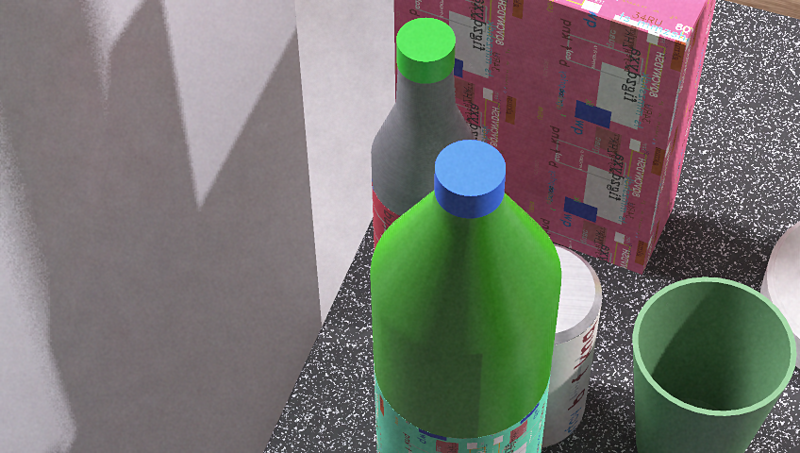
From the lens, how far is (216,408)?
1.499m

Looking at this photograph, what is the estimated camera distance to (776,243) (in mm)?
1039

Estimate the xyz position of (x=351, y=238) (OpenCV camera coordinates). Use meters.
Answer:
(-0.053, 0.013, 1.860)

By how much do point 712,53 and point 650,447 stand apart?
0.331 metres

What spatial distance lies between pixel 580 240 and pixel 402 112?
8.15 inches

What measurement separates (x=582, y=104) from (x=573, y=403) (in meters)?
0.168

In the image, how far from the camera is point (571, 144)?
99.6 centimetres

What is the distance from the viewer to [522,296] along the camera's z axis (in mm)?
756

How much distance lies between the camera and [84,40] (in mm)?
1018

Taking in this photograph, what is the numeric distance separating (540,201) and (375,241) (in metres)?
0.114

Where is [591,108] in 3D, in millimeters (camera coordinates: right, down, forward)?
(108, -67, 962)

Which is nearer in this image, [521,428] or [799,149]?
[521,428]

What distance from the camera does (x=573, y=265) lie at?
92.1 cm

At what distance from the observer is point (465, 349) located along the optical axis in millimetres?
759

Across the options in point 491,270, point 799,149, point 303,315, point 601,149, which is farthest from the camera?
point 303,315

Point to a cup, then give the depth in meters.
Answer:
[708, 366], 0.984 meters

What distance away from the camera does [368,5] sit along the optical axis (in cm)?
206.0

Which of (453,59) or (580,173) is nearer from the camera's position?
(453,59)
